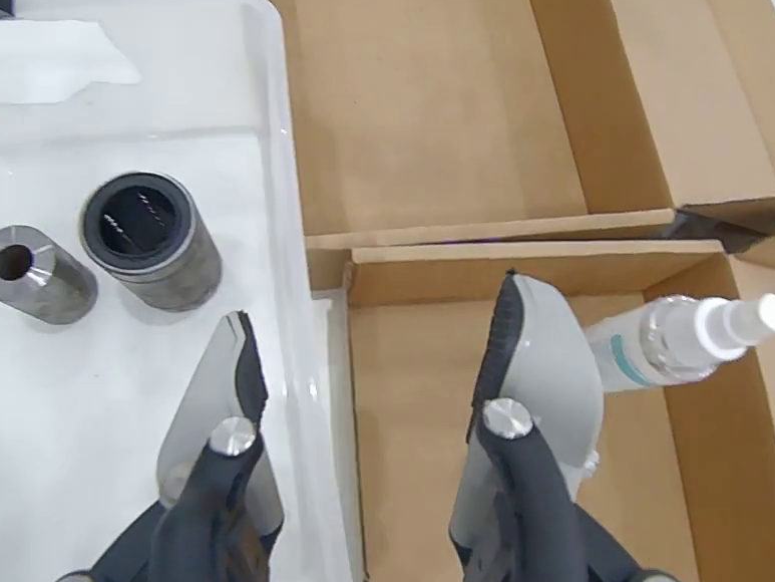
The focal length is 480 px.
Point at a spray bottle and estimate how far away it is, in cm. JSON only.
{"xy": [669, 340], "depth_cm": 20.3}
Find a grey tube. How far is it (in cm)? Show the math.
Pixel: (31, 274)
Endpoints: (19, 310), (53, 241)
Size in the image = √((53 - 19)² + (310 - 241)²) = 77 px
Physical size ≈ 3.7 cm
Depth = focal length × physical size / size in the image = 480 × 3.7 / 77 = 23.1 cm
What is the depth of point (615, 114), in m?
0.30
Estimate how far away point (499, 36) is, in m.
0.35
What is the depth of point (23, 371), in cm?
25.5
